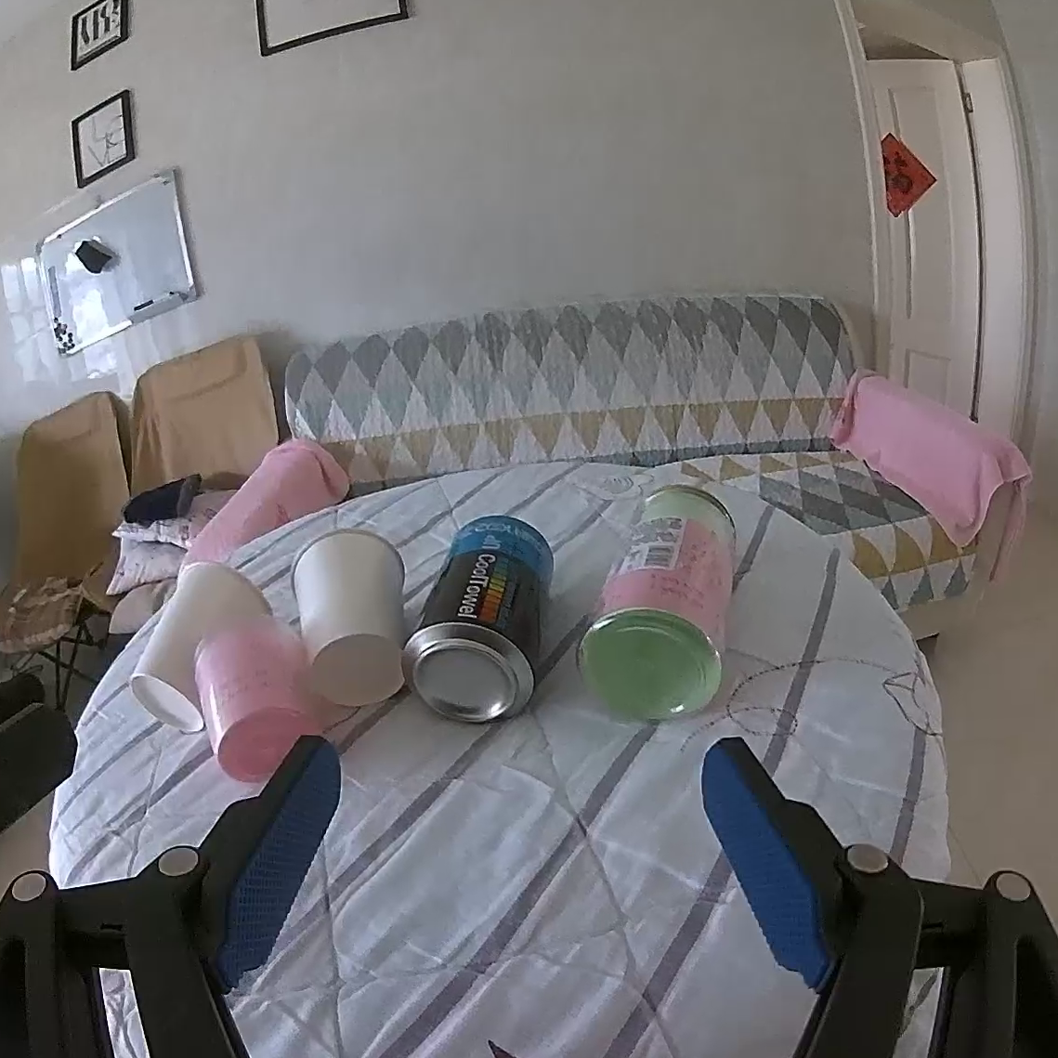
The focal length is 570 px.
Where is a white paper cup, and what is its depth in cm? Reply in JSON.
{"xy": [345, 575], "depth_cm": 30.4}
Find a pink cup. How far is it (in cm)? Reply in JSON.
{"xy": [257, 700], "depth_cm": 23.5}
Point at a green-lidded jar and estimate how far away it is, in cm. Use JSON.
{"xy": [655, 642], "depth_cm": 23.9}
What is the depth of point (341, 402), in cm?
132.3
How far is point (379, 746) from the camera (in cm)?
27.2
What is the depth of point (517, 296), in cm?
138.6
